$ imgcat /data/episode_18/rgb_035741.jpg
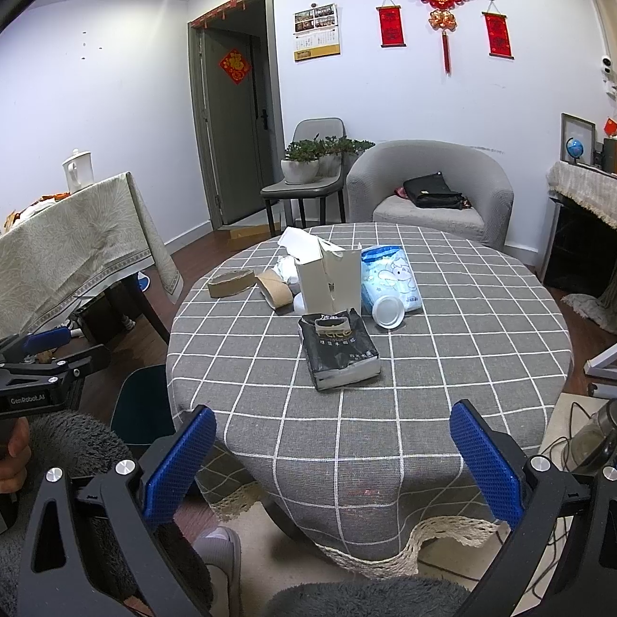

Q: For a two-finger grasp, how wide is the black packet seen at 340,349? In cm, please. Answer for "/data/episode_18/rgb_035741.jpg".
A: 5.3
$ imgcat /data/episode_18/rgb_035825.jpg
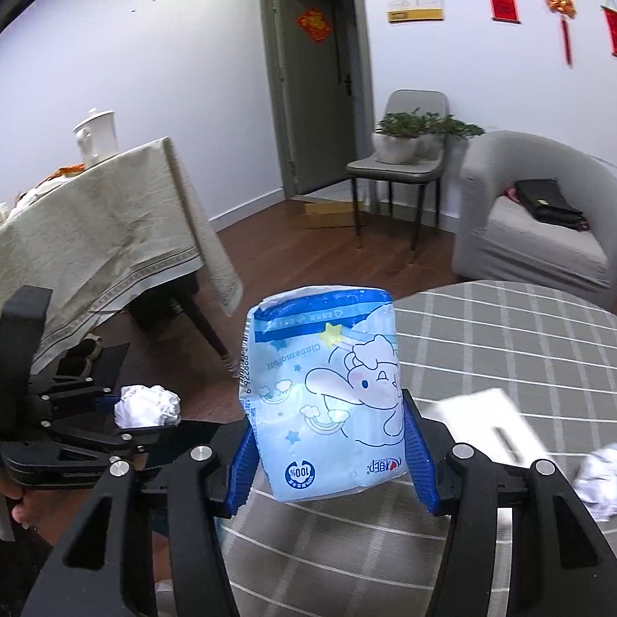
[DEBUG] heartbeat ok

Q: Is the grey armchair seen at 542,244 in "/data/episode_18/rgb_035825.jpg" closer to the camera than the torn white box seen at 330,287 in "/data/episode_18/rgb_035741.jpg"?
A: No
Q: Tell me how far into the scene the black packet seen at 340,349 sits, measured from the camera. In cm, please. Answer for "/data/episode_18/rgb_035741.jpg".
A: 22.6
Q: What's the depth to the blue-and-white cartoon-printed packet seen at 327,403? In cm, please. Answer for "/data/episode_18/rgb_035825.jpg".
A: 9.7
